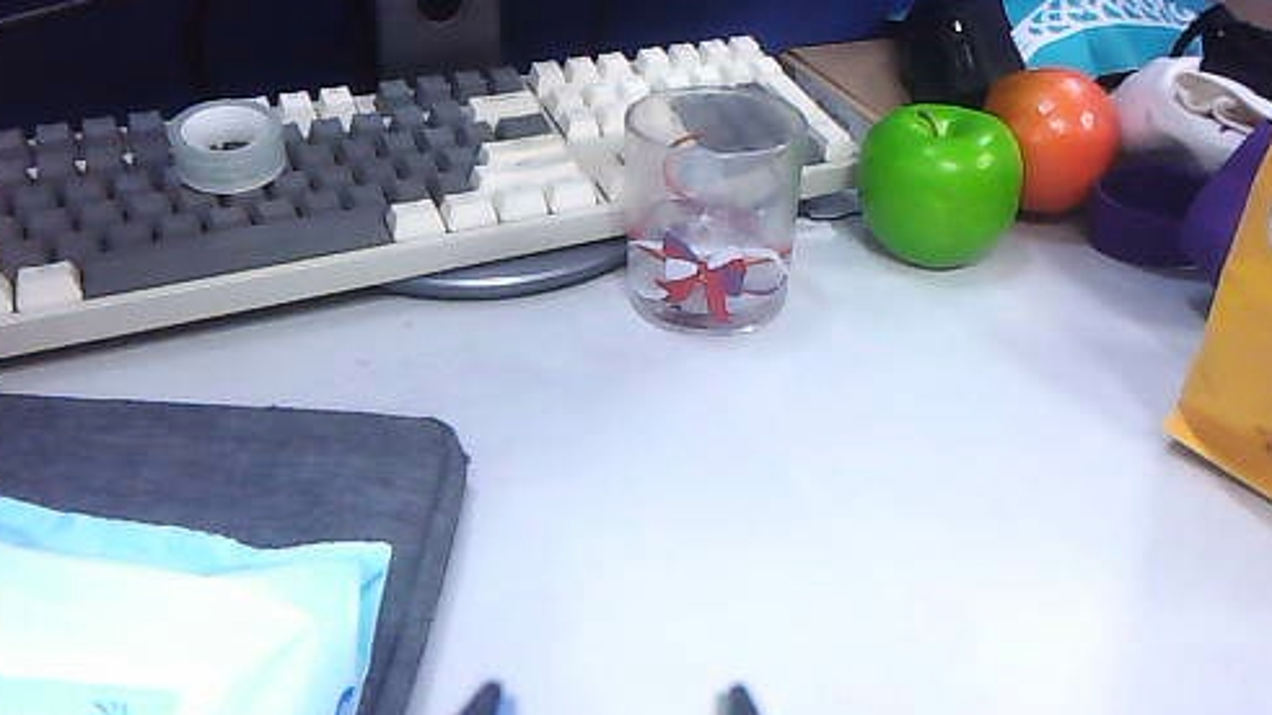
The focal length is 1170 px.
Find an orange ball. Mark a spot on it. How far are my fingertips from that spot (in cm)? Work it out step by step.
Where the fingertips would meet: at (614, 702), depth ≈ 9.5 cm
Orange ball: at (1055, 110), depth ≈ 59.7 cm
Ahead = object depth − fingertip depth = 59.7 − 9.5 = 50.2 cm
Right of the fingertips ≈ 17.5 cm
Down from the fingertips ≈ -10.0 cm
Total distance = √(ahead² + right² + down²) = √(50.2² + 17.5² + (-10.0)²) = 54.1 cm
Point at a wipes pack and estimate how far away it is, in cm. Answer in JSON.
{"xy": [99, 682], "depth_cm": 25.8}
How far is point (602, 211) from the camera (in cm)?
54.7
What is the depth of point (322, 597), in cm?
29.2
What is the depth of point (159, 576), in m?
0.29
